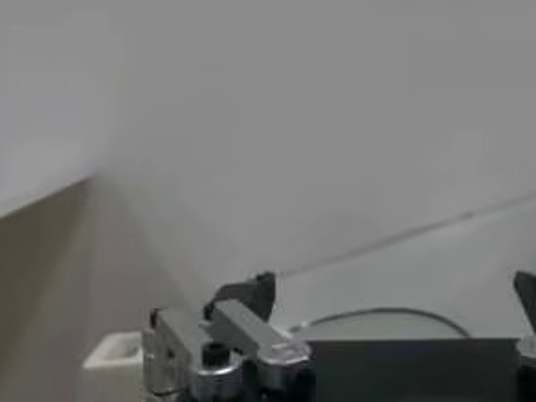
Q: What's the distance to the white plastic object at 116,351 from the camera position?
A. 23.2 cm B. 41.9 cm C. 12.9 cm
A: B.
